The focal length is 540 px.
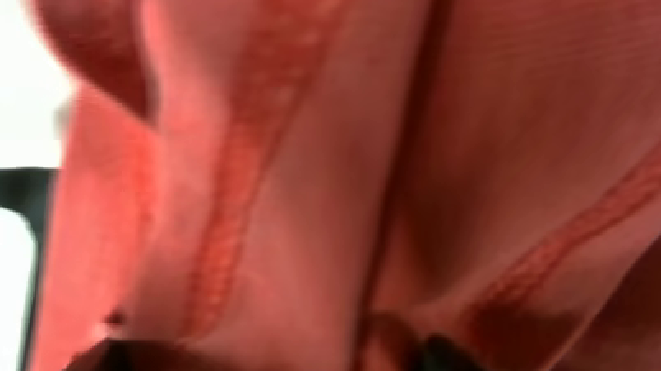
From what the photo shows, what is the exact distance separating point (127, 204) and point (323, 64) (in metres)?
0.038

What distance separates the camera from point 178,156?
73 millimetres

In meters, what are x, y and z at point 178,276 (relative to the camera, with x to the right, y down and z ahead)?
(-0.023, 0.014, 0.078)

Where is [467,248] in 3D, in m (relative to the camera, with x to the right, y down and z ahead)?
(0.021, 0.010, 0.083)

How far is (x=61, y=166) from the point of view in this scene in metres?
0.081

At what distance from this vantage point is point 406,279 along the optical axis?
0.085 metres

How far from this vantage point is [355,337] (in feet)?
0.277

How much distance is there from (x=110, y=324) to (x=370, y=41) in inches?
2.40

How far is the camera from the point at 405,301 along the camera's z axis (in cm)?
8.6

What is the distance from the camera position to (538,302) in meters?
0.087

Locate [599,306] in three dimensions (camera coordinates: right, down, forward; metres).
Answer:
(0.043, 0.019, 0.090)

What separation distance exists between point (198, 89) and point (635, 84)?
0.194 feet

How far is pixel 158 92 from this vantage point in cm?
7.2

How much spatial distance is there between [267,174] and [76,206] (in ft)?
0.111

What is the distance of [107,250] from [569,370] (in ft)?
0.261

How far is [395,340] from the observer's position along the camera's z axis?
88 mm

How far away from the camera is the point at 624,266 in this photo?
86 mm
